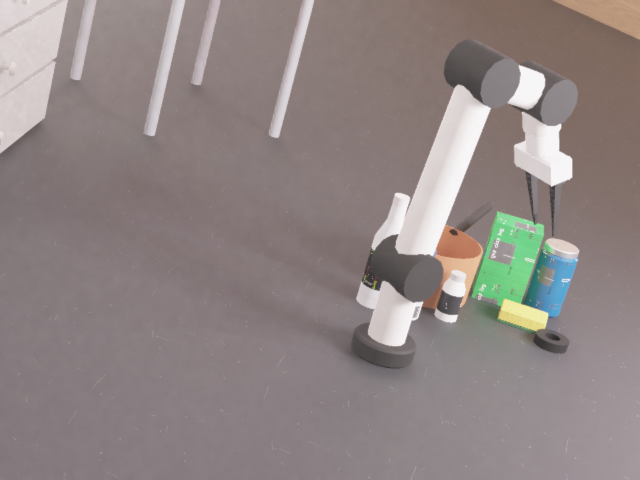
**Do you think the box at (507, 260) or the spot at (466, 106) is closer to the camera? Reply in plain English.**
The spot at (466, 106) sits closer.

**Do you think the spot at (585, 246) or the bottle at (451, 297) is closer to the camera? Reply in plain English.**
The bottle at (451, 297) sits closer.

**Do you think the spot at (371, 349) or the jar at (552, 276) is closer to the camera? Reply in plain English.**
The spot at (371, 349) sits closer.

